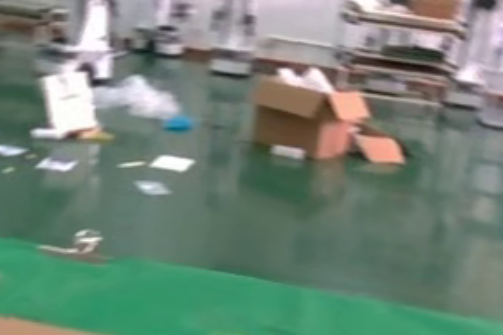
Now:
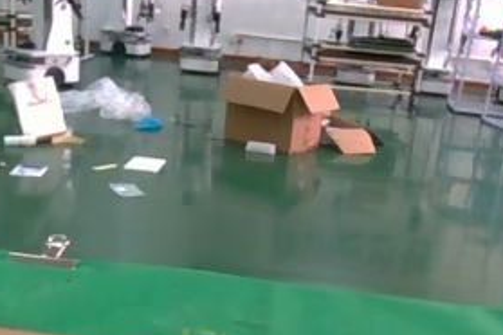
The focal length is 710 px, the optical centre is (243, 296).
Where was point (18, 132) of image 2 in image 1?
[48, 125]
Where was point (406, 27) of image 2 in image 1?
[439, 38]
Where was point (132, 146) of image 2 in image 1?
[159, 145]
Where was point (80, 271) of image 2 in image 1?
[109, 267]
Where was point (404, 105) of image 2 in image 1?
[433, 116]
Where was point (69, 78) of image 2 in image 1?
[100, 74]
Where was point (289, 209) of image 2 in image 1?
[313, 215]
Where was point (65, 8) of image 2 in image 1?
[100, 4]
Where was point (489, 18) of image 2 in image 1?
out of view
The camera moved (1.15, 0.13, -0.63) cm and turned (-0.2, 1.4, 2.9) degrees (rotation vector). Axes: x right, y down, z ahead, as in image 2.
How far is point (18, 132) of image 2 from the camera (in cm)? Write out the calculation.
Same point in image 1: (48, 125)
Lens distortion: small
Without the rotation = (48, 125) rotated by (0.2, -1.4, -2.9) degrees = (20, 132)
Shift in x = 20 - 18 = 2 px, too small to triangulate
Estimated depth: about 406.5 cm
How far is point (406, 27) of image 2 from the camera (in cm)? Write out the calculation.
Same point in image 1: (439, 38)
Lens distortion: small
Without the rotation = (439, 38) rotated by (0.2, -1.4, -2.9) degrees = (407, 28)
Shift in x = 407 - 406 = 1 px, too small to triangulate
Estimated depth: about 576.0 cm
